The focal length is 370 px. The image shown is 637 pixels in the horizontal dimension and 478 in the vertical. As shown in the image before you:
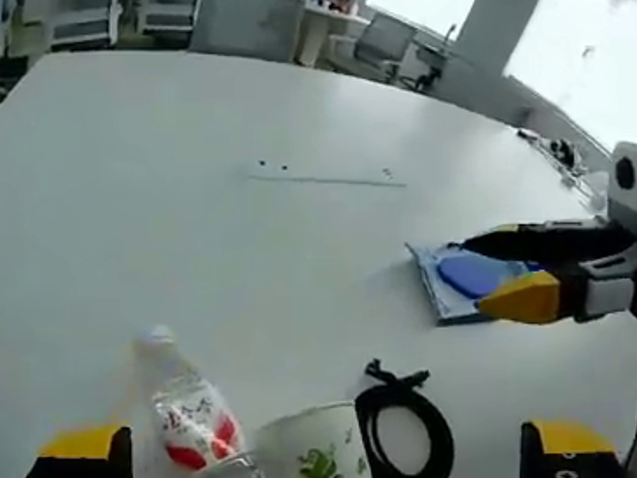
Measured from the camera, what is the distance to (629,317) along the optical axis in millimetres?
601

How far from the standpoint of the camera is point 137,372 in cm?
25.4

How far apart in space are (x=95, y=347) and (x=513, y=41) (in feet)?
10.570

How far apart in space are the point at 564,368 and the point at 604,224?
0.305 metres

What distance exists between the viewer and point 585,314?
0.170 metres

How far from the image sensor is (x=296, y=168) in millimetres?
552

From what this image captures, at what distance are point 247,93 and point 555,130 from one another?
2.375m

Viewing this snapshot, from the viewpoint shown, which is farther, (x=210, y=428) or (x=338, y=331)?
(x=338, y=331)

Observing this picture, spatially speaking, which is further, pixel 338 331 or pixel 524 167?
pixel 524 167

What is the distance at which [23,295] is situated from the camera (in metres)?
0.258

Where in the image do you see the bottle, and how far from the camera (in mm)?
(196, 443), 183 mm

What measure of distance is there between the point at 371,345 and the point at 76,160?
17.53 inches

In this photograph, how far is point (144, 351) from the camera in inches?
9.12

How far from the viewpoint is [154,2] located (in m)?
2.172

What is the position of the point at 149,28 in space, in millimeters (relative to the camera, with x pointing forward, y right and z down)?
(2234, -1263, -1598)

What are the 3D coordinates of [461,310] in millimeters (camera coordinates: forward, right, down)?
(410, 170, 84)

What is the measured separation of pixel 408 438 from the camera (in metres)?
0.280

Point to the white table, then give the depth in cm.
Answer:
(105, 184), 40.0 cm

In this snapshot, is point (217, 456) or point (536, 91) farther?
point (536, 91)
